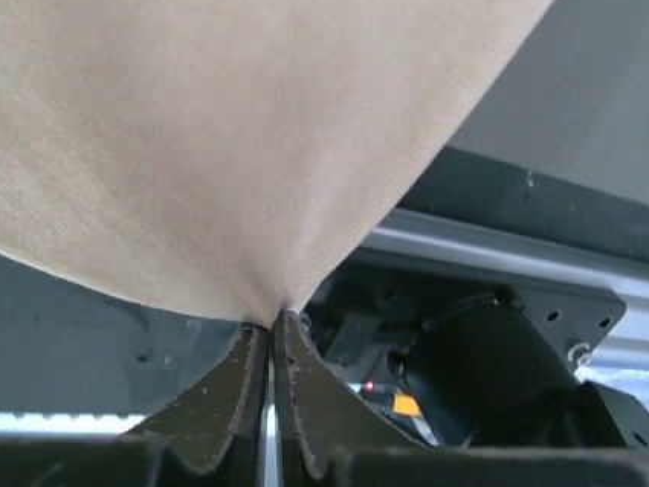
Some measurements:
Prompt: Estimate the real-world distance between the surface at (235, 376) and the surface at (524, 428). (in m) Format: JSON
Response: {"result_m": 0.155}

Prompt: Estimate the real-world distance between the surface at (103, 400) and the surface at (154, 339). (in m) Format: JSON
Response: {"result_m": 0.039}

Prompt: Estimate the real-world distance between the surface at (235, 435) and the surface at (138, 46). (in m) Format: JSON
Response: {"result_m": 0.127}

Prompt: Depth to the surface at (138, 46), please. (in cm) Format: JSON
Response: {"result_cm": 16.4}

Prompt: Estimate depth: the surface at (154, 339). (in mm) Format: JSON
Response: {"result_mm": 231}

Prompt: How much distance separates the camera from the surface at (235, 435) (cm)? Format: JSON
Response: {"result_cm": 7.4}

